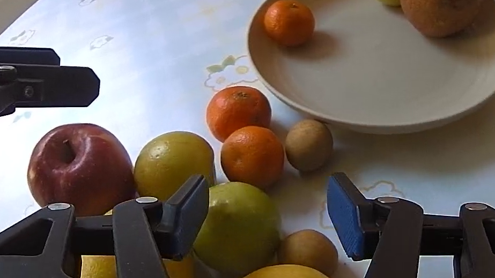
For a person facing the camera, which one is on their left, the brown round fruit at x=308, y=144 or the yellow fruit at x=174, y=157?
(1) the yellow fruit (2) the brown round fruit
2
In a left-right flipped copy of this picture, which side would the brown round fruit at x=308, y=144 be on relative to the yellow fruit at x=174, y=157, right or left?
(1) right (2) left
2
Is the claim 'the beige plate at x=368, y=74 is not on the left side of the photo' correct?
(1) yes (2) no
1
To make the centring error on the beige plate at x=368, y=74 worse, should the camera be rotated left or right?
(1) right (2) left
2
